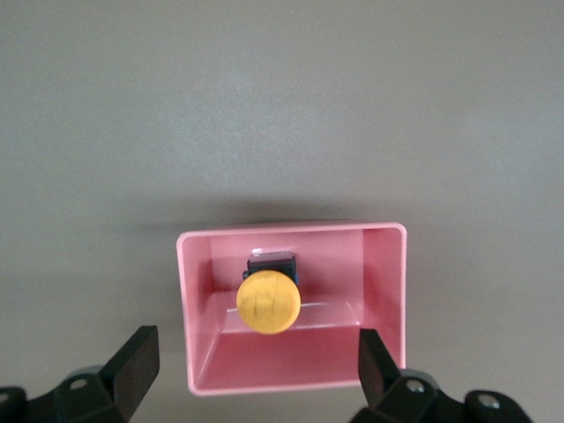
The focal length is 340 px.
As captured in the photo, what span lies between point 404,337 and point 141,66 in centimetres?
27.6

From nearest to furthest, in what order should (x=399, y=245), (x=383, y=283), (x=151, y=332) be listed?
(x=151, y=332), (x=399, y=245), (x=383, y=283)

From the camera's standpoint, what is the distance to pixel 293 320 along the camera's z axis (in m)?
0.207

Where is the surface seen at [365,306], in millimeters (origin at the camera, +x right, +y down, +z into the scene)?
(69, 79, 288)

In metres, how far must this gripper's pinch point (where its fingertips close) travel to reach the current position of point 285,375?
0.093

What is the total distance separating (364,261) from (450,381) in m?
0.142

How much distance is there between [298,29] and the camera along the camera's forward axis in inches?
10.44

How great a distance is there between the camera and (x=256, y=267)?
0.246 metres

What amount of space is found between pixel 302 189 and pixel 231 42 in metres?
0.127

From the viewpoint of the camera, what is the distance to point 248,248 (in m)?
0.280

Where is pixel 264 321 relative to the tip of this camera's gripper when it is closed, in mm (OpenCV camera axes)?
(-1, 5, 40)

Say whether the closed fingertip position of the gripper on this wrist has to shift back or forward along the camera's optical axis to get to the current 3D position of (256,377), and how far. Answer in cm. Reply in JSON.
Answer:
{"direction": "forward", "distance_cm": 7.4}

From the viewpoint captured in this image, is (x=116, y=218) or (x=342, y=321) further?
(x=342, y=321)

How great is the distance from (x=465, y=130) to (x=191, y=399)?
0.328 meters

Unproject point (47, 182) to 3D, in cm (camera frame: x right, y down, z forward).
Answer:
(-18.7, -2.4, 26.7)

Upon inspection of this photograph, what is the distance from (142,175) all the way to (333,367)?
8.13 inches

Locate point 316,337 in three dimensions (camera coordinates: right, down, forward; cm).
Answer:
(2.7, 10.3, 28.2)

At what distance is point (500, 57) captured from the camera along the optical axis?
277mm

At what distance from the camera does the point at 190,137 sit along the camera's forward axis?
27.0 centimetres

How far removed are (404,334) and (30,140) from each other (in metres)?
0.312

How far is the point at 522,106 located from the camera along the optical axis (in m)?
0.283

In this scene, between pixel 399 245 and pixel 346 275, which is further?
pixel 346 275

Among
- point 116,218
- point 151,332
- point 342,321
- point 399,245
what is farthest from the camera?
point 342,321

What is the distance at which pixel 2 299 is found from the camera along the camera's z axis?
0.275m

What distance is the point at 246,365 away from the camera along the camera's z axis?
0.822 ft

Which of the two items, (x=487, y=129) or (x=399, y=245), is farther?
(x=487, y=129)

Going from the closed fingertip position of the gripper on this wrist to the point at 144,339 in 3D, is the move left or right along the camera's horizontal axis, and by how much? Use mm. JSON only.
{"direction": "left", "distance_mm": 45}
